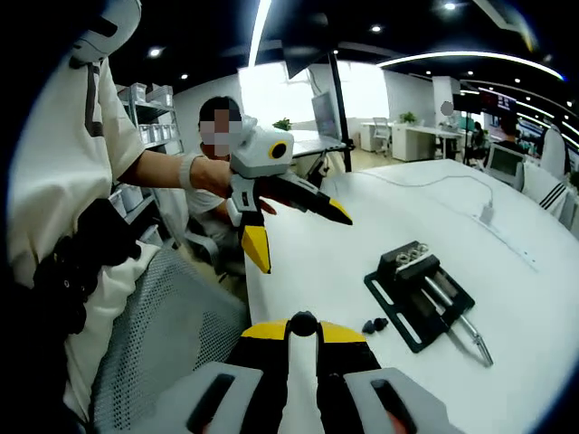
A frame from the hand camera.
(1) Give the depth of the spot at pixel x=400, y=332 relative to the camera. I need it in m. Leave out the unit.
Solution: 0.199
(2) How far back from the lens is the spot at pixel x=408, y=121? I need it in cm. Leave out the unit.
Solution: 304.8
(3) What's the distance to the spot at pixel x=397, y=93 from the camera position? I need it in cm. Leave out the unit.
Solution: 349.8
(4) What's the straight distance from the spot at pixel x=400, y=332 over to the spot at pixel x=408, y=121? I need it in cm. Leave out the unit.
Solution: 425.3
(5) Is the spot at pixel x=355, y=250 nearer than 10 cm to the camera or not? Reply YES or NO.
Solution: NO
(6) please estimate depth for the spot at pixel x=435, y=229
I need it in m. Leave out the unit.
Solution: 0.362
